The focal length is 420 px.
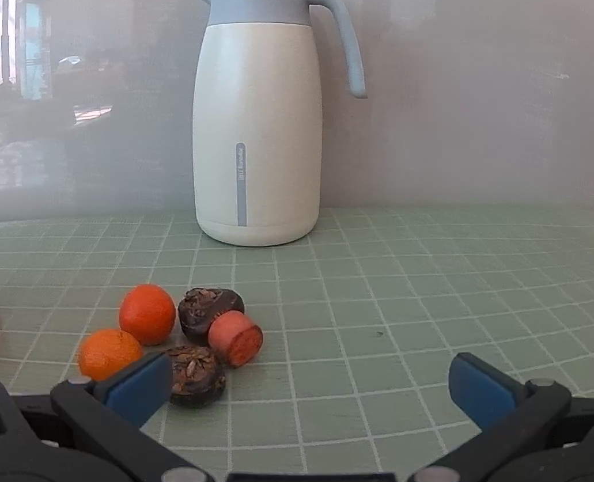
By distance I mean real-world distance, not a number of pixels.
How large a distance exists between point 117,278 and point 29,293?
84mm

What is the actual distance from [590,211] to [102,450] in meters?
0.710

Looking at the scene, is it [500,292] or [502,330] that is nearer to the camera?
[502,330]

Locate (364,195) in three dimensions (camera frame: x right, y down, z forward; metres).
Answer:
(0.084, -0.057, 0.530)

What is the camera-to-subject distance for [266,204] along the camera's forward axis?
394 mm

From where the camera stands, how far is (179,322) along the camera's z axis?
0.912 ft

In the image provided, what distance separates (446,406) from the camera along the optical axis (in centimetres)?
22.5

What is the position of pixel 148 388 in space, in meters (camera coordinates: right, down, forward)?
(-0.041, 0.040, 0.109)

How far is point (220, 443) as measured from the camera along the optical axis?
0.664 ft

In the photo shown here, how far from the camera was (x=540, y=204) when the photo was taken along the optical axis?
557 mm

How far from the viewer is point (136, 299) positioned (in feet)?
0.856

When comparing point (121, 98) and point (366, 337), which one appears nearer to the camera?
point (366, 337)

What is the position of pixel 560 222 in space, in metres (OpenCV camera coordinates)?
(0.353, -0.027, 0.500)

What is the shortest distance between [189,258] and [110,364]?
18.6 cm

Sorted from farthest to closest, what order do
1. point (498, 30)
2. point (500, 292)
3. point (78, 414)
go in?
point (498, 30)
point (500, 292)
point (78, 414)

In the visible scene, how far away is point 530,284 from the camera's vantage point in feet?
1.155

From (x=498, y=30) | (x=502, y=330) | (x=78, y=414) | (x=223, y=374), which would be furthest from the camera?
(x=498, y=30)

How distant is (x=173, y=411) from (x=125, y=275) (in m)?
0.173

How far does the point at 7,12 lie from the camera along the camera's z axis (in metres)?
0.398

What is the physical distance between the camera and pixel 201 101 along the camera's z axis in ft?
1.248

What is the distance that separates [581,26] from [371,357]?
0.558 m

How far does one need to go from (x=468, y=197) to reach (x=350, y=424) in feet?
1.363

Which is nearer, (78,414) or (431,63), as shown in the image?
(78,414)
